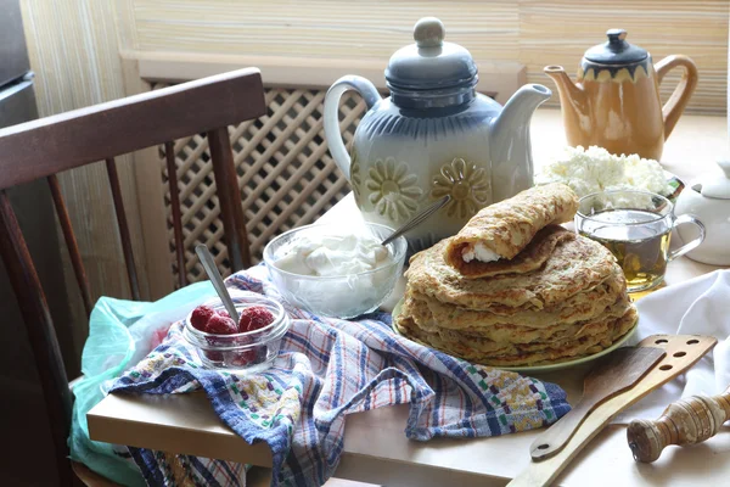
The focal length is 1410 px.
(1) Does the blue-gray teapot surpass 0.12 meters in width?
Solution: yes
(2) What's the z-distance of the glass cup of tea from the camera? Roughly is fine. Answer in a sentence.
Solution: That's 1.4 meters.
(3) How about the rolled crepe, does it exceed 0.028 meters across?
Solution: yes
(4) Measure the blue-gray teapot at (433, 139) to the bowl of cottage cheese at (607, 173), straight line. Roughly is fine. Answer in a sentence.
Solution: It comes to 0.2 meters.
